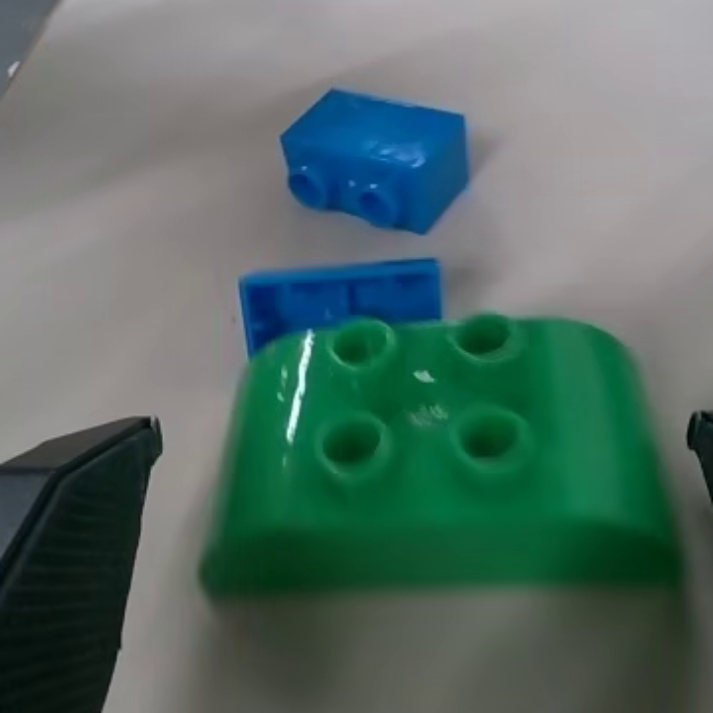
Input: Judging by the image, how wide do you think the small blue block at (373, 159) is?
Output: 2.4 cm
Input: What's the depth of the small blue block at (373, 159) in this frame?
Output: 13.9 cm
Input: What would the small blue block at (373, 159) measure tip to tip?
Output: 3.6 cm
